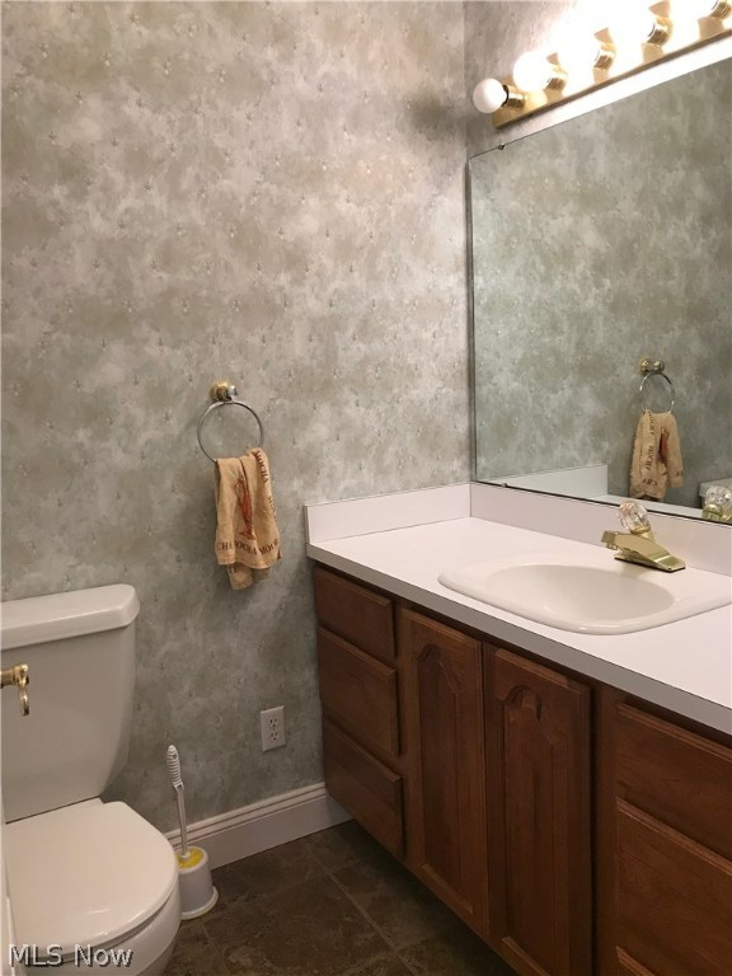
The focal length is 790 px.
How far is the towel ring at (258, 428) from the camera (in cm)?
193.7
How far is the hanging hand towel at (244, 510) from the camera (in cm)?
196.9
